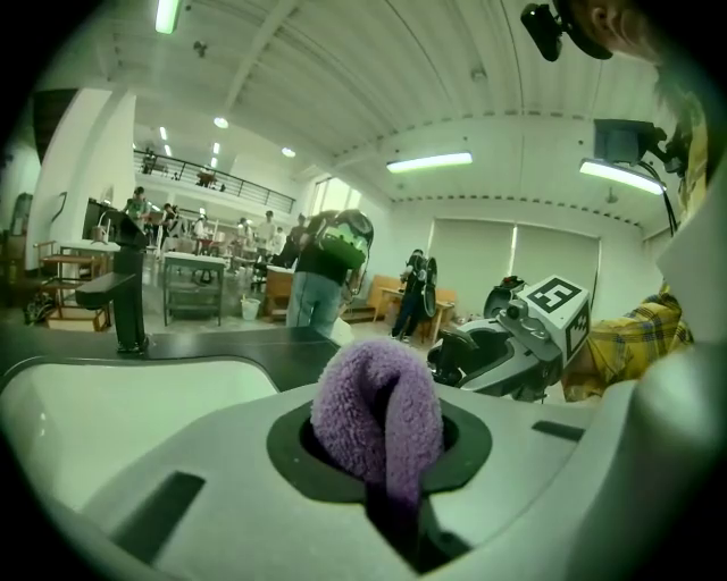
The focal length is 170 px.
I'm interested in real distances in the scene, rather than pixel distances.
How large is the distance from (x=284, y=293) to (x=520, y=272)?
4173 mm

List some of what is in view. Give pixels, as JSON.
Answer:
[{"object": "purple cloth", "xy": [378, 410]}]

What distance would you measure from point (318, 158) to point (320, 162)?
91 millimetres

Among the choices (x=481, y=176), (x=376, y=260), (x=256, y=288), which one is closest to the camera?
(x=481, y=176)

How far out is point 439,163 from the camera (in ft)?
6.164

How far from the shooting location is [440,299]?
138.14 inches

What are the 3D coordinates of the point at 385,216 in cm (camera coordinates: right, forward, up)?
(39.0, 433.8, 199.5)

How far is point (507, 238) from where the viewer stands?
113.11 inches

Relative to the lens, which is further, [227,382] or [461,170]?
[461,170]

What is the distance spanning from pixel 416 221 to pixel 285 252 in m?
2.993

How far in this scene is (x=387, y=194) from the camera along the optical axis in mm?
3910

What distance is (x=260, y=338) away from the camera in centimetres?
33.6

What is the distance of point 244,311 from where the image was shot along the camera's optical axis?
2032 mm

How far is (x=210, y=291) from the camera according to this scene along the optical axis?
5.725 feet

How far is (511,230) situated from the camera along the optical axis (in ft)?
9.214

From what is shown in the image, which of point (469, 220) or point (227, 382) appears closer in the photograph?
point (227, 382)

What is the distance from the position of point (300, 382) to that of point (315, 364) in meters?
0.062

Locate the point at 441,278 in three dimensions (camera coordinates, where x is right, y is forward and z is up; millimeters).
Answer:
(1557, 3656, 283)
